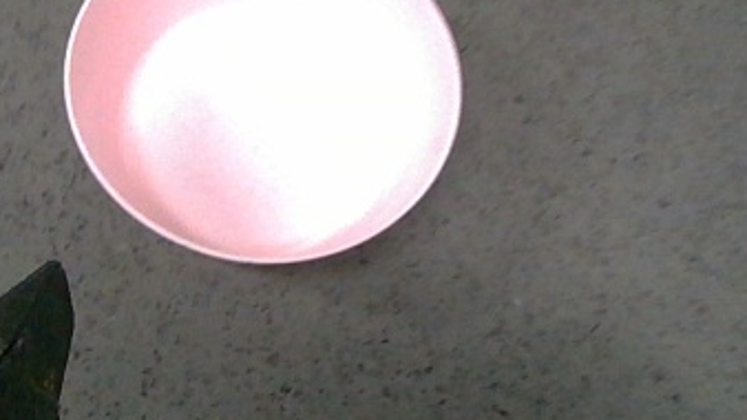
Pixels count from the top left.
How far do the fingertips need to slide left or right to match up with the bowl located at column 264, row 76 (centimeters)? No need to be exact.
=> 4 to the left
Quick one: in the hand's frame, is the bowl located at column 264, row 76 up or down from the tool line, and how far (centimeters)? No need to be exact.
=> 9 down
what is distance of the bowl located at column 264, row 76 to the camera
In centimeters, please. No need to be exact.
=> 32
